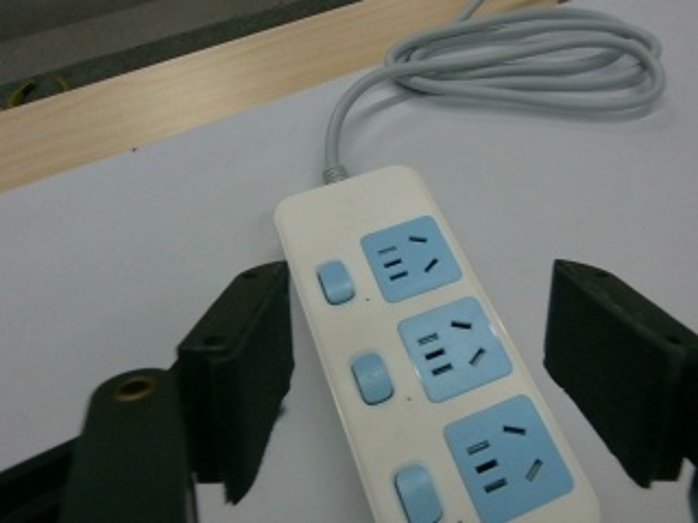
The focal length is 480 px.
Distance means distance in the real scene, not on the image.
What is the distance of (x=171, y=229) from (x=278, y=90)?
138mm

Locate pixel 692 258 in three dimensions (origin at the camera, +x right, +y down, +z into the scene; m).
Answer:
(0.172, -0.002, 0.223)

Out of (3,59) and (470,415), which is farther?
(3,59)

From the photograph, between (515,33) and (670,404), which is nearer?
(670,404)

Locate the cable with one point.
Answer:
[533, 70]

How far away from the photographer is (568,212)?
0.789 feet

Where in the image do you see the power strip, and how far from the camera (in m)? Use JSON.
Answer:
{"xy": [424, 349], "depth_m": 0.176}

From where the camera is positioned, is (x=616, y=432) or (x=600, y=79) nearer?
(x=616, y=432)

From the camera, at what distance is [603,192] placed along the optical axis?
246mm

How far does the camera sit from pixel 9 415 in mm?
205

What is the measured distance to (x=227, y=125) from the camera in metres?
0.286

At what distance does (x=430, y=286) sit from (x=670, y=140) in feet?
0.627

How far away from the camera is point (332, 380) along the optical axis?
0.573 ft

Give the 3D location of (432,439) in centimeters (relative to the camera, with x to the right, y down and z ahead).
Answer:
(2.9, 6.1, 16.1)

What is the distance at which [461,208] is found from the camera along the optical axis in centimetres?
24.6

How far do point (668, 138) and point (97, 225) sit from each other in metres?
0.323

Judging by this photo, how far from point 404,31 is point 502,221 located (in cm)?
20.0

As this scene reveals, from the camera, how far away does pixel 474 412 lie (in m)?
0.163

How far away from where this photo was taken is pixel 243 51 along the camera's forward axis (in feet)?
1.170
